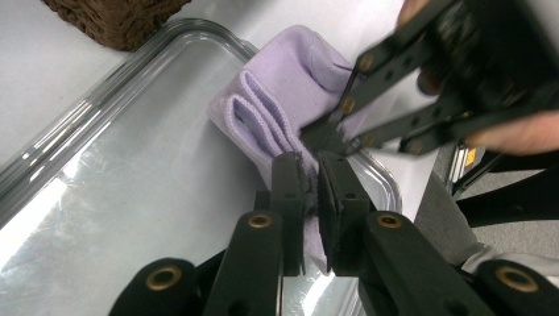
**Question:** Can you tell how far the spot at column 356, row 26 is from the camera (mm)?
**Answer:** ~239 mm

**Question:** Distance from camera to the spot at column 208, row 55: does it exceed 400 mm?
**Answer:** no

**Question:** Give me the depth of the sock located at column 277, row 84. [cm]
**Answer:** ~15.1 cm

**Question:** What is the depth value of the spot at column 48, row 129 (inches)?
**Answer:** ~5.2 in

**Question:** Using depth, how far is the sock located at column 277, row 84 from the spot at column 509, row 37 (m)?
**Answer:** ~0.098 m

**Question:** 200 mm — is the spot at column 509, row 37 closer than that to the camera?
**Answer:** yes

